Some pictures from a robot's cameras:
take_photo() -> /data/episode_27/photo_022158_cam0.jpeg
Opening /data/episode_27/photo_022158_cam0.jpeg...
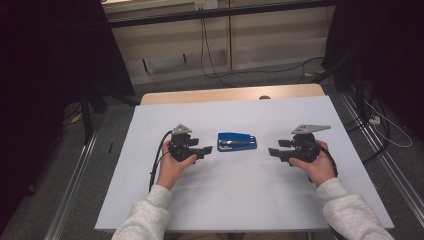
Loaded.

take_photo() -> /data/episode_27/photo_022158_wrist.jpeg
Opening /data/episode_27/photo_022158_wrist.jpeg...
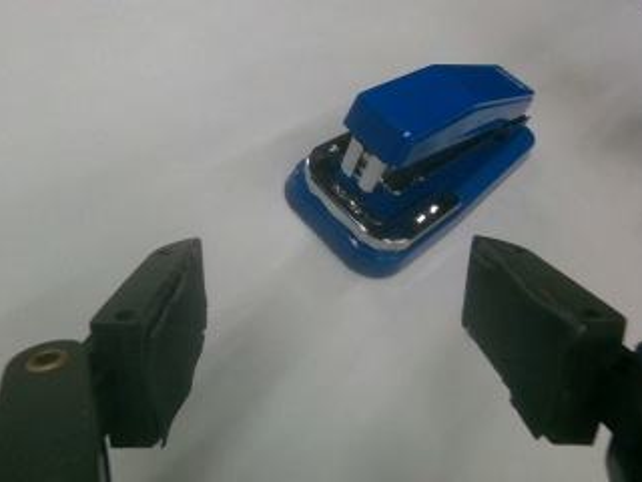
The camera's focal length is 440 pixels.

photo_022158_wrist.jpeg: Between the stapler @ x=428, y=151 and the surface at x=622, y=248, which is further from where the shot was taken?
surface at x=622, y=248
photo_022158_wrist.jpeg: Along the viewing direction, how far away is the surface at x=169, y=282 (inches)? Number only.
3.1
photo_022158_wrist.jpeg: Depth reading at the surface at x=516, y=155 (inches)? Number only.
8.4
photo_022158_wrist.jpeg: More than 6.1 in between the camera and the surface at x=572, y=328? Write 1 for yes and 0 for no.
0
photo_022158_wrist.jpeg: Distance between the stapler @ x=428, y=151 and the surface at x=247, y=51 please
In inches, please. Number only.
5.0
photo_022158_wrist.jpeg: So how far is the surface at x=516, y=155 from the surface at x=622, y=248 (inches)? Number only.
2.5
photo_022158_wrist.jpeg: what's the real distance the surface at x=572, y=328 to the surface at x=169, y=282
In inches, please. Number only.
2.7
